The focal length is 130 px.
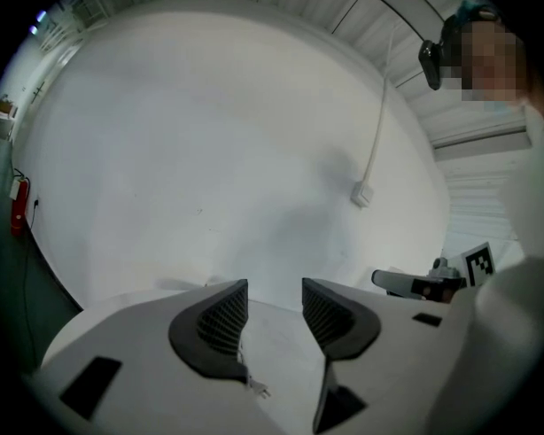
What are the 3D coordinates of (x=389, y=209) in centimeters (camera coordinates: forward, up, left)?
(59.7, 4.3, -64.9)

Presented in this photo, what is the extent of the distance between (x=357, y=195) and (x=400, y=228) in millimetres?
492

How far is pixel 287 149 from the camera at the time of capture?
456mm

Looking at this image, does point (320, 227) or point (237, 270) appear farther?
point (320, 227)

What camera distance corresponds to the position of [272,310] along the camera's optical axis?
1.480 feet

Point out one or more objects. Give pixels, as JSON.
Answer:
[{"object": "plug", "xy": [252, 385]}]

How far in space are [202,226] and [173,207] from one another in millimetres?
118

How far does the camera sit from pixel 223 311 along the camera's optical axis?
7.1 cm

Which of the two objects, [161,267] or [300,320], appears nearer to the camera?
[161,267]

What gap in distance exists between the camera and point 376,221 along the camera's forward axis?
0.576 metres

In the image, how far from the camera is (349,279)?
0.553 metres

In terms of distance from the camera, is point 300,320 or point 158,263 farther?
point 300,320

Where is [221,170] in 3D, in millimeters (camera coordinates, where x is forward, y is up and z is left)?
(414, 154, 165)

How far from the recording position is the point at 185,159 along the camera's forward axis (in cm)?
38.5

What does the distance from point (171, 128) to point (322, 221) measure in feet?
2.178

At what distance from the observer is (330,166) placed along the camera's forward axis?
49.7 cm

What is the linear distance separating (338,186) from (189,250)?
0.605 metres

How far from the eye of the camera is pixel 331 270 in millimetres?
524
